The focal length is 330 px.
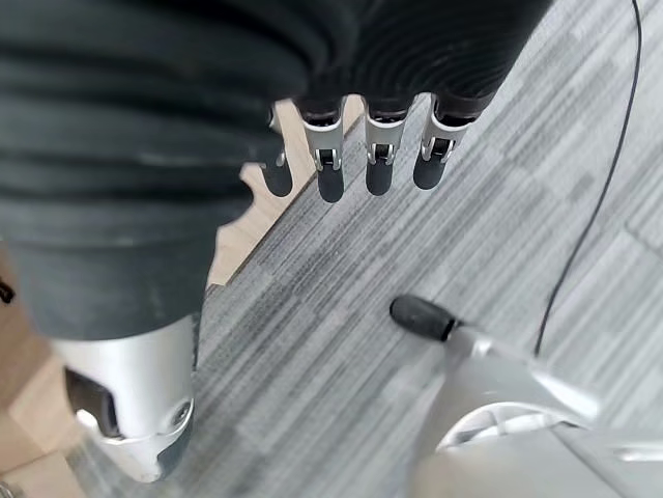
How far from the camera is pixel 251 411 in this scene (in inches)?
23.34

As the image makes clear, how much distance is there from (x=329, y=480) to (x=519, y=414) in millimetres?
444

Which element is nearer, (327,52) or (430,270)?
(327,52)

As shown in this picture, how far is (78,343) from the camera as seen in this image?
0.055 meters

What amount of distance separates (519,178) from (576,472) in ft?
1.772

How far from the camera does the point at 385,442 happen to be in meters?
0.578

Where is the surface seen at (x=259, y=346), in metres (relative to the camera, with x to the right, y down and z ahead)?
(-0.102, 0.151, 0.601)

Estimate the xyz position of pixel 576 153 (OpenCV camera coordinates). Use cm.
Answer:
(48.0, -20.3, 60.2)

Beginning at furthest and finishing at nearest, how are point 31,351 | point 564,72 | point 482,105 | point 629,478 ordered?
1. point 564,72
2. point 31,351
3. point 629,478
4. point 482,105

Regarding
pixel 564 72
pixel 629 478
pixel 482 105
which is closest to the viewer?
pixel 482 105

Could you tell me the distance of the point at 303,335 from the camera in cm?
59.8

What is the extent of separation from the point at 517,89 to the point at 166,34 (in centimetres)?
76.0

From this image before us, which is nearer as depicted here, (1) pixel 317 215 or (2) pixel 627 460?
(2) pixel 627 460

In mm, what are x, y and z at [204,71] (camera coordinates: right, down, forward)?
(-16, -27, 46)

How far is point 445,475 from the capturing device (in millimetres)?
226

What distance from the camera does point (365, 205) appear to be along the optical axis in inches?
24.08

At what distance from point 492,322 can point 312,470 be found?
414 millimetres

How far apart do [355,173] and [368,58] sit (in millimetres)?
567

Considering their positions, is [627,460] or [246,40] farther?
[627,460]

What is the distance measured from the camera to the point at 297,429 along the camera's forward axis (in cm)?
58.7

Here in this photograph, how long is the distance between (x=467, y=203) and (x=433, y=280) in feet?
0.506

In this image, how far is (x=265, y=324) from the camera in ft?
1.981

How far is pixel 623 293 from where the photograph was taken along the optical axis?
58.1cm
